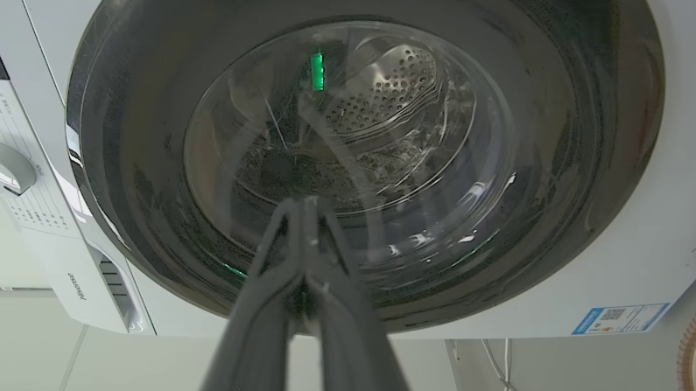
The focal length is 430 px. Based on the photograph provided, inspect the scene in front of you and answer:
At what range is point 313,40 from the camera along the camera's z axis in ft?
1.108

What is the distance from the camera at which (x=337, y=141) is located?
0.455 meters

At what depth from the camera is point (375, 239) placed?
50.3 cm

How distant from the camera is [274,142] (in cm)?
44.4

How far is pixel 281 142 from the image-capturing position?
0.446m

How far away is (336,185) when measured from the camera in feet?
1.614
